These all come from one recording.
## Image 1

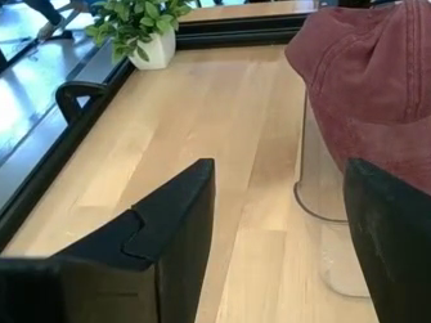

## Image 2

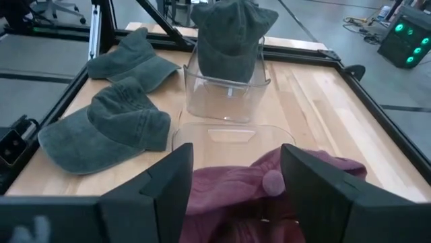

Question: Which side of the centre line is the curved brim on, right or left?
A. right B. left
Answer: B

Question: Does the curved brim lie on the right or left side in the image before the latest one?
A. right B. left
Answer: A

